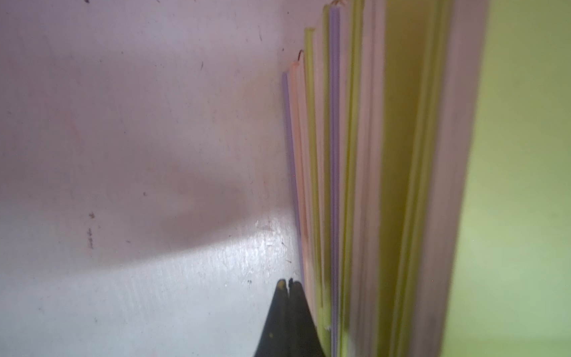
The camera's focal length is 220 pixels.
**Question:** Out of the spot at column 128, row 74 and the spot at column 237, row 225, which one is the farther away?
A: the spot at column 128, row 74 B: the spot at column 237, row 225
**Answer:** B: the spot at column 237, row 225

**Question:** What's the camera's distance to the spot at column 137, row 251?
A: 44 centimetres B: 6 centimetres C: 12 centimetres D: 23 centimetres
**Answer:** C: 12 centimetres

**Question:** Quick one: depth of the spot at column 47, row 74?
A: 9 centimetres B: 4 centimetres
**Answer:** A: 9 centimetres

